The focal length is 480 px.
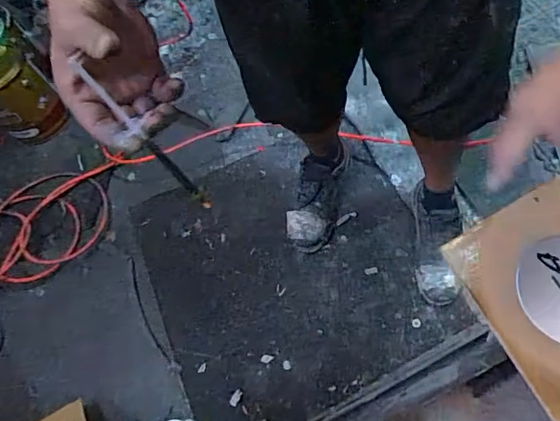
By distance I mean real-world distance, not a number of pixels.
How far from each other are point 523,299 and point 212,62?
46.56 inches

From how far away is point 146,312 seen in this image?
111.9 cm

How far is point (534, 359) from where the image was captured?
1.110ft

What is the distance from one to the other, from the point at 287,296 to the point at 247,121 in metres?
0.47

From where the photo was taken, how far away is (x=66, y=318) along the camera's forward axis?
3.735ft

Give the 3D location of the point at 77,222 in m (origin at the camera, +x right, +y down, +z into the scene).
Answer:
(-0.484, 0.018, 1.253)

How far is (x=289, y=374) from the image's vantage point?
1.05 m

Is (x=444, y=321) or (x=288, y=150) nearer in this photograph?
(x=444, y=321)

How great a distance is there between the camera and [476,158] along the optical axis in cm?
107.1

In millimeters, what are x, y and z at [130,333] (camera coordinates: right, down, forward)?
(-309, 250, 1120)

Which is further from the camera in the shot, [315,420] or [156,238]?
[156,238]

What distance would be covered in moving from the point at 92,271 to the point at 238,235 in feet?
1.10

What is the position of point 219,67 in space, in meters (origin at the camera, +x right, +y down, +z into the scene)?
(-0.169, -0.408, 1.344)

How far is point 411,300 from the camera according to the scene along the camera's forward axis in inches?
41.60

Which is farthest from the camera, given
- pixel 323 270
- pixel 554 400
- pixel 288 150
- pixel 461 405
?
pixel 288 150

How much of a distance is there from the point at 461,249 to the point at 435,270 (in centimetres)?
66.6

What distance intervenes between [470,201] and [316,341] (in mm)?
460

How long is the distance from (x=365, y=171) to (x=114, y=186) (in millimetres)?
622

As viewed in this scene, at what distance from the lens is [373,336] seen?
1.05m

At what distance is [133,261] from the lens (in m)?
1.15

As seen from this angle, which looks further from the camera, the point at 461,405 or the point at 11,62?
the point at 11,62

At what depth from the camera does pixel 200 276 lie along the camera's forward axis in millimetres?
1146

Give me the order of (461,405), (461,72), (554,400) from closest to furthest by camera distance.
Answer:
1. (554,400)
2. (461,405)
3. (461,72)
